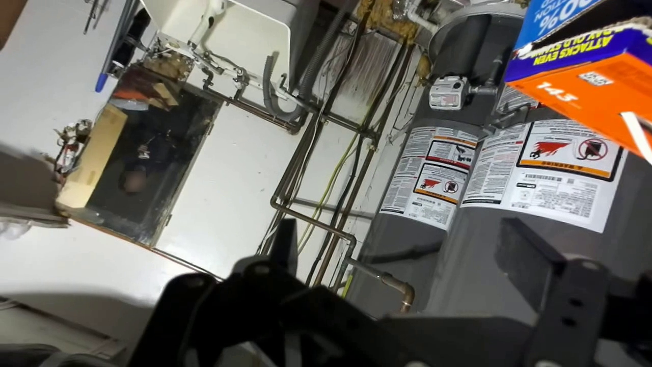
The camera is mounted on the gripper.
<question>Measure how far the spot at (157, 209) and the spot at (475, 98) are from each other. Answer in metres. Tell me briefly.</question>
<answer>Close to 1.46 m.</answer>
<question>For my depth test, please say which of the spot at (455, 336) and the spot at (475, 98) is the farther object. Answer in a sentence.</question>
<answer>I think the spot at (475, 98).</answer>
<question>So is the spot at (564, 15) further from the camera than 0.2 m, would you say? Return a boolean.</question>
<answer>True</answer>
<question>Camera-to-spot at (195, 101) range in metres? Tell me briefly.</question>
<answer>Roughly 1.76 m.</answer>
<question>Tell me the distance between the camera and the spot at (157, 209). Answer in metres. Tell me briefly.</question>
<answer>1.75 m or so.</answer>
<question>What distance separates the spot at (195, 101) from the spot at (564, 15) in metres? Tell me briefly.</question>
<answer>Approximately 1.65 m.</answer>
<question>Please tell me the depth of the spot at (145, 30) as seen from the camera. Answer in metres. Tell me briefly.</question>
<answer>Looks like 1.70 m.</answer>
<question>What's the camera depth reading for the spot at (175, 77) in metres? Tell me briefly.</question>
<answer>Close to 1.75 m.</answer>
